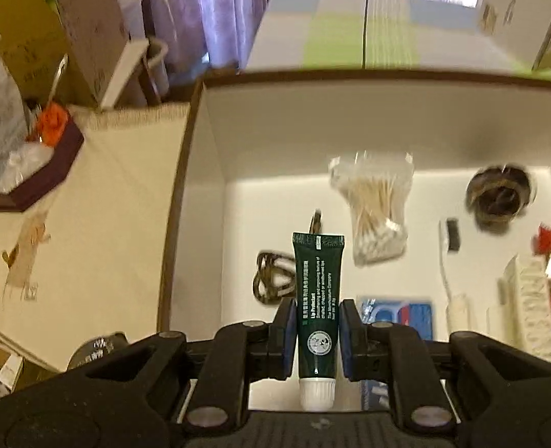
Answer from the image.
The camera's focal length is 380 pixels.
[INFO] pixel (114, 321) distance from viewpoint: 57.2 cm
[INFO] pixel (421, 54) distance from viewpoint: 44.6 cm
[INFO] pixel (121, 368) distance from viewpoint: 7.8 cm
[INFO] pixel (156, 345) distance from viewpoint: 8.9 cm
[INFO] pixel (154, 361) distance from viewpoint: 8.0 cm
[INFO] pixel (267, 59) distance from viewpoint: 44.8 cm
